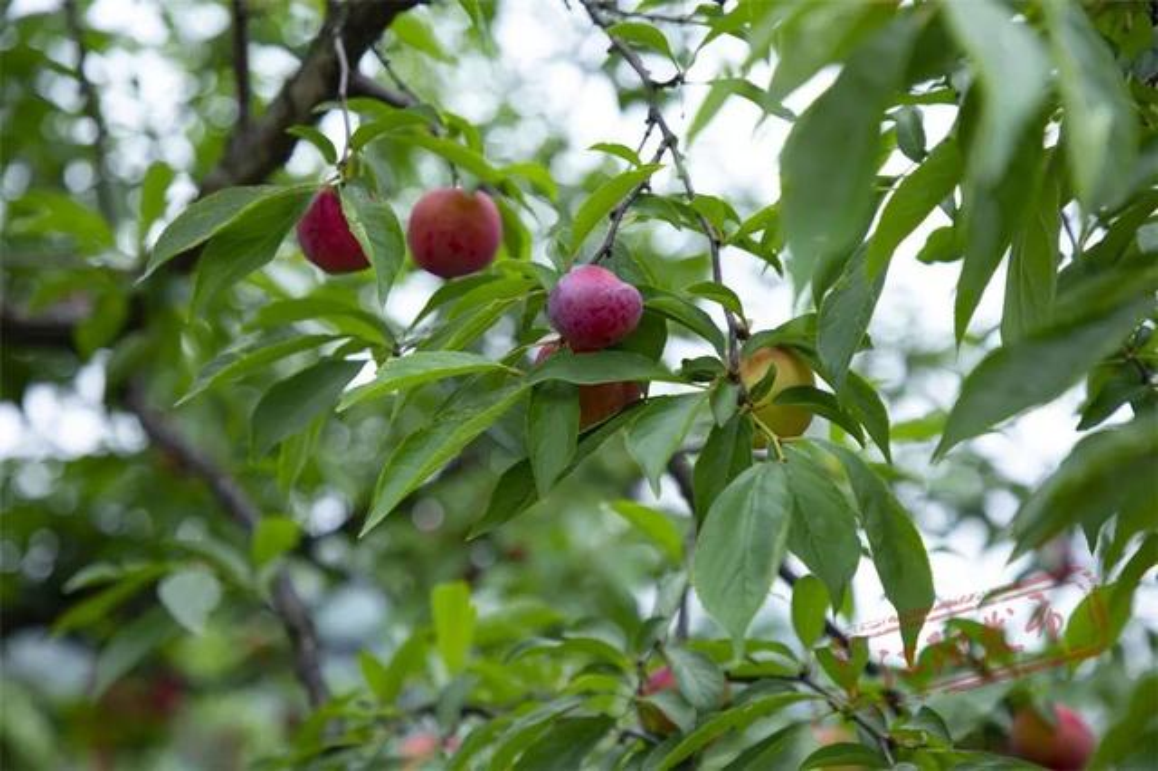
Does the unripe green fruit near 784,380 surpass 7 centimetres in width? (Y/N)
N.
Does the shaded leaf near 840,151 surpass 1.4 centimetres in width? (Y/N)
Y.
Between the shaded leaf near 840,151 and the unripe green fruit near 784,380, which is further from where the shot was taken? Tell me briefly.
The unripe green fruit is further.
